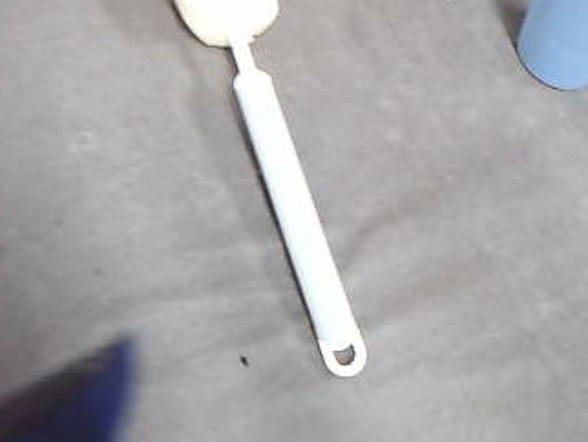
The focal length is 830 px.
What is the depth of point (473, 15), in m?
0.531
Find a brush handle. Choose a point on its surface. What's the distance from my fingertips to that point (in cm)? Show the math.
Where the fingertips would meet: pixel (397, 362), depth ~ 13.3 cm
Brush handle: pixel (336, 331), depth ~ 38.4 cm
Forward = object depth - fingertip depth = 38.4 - 13.3 = 25.1 cm
Right of the fingertips ~ -2.8 cm
Down from the fingertips ~ 3.7 cm
Straight-line distance = sqrt(forward**2 + right**2 + down**2) = sqrt(25.1**2 + (-2.8)**2 + 3.7**2) = 25.5 cm
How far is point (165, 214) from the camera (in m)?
0.403
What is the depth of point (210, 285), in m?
0.389
